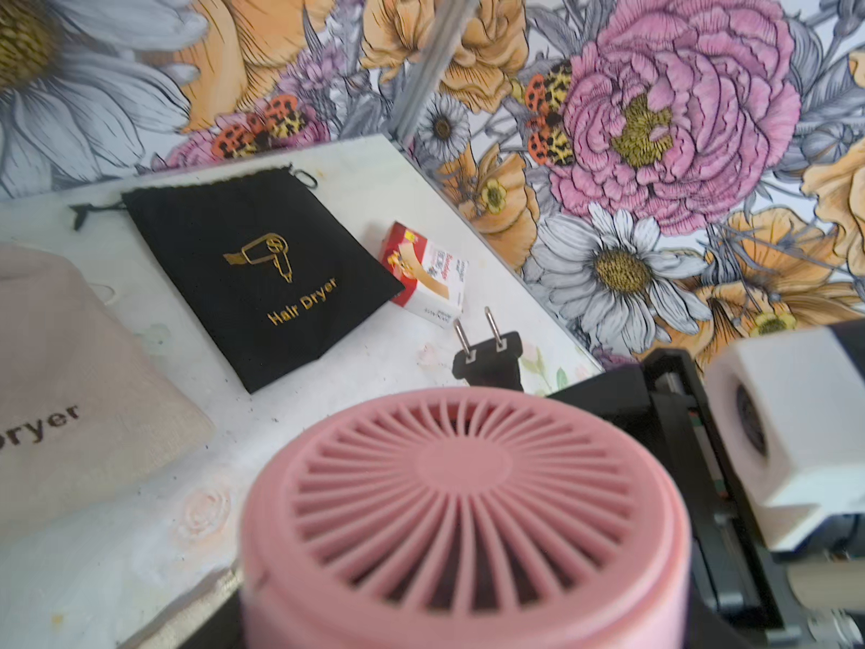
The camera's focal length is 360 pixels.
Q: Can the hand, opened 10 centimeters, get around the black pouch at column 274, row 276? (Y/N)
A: N
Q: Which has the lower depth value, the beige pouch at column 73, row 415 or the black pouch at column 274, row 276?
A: For the beige pouch at column 73, row 415 versus the black pouch at column 274, row 276, closer to the camera is the beige pouch.
